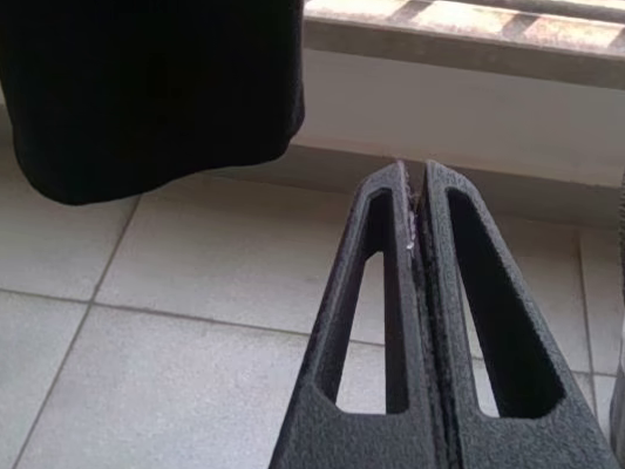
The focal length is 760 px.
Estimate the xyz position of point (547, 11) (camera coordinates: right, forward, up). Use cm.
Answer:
(27.5, 87.3, 26.2)

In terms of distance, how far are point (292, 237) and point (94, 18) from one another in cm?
69.5

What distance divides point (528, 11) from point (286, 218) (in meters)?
0.396

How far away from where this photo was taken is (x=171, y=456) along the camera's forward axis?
786 millimetres

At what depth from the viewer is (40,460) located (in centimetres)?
78.1

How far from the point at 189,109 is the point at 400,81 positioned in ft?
1.938

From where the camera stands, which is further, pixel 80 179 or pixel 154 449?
pixel 154 449

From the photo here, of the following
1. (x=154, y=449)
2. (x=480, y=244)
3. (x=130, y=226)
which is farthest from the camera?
(x=130, y=226)

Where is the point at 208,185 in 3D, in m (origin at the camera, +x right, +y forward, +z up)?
(-0.142, 1.050, 0.068)

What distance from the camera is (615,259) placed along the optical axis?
976mm

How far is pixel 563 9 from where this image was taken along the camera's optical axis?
86.8 centimetres

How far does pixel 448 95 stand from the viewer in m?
0.895

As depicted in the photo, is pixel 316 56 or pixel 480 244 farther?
pixel 316 56

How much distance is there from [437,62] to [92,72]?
611mm

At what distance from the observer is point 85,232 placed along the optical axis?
981mm

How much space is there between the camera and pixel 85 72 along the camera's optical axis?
1.025 feet

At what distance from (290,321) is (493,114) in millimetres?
346

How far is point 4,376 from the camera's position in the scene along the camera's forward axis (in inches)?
33.22

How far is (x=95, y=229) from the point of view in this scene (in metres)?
0.984

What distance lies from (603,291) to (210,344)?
1.614 ft

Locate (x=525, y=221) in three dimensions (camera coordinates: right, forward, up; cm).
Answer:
(28.9, 102.0, 1.9)

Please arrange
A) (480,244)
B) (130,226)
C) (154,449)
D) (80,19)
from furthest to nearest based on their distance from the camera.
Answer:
1. (130,226)
2. (154,449)
3. (80,19)
4. (480,244)
